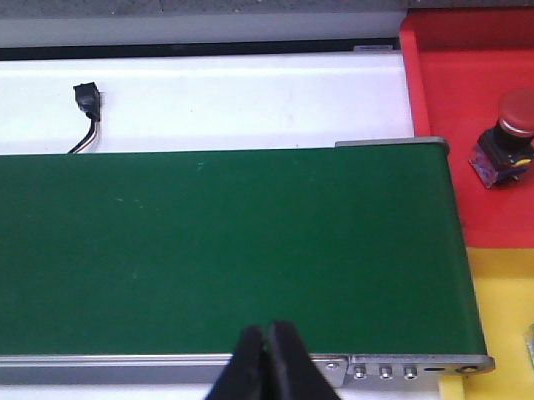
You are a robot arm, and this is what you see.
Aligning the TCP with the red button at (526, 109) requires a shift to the right.
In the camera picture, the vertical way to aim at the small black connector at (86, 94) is up.
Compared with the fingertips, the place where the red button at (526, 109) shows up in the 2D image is higher.
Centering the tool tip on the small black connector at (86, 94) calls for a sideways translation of 17.4 centimetres left.
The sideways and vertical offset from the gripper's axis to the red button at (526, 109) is 17.6 centimetres right and 2.7 centimetres up.
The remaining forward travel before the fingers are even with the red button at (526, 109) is 25.4 centimetres.
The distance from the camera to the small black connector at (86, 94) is 46.8 centimetres.
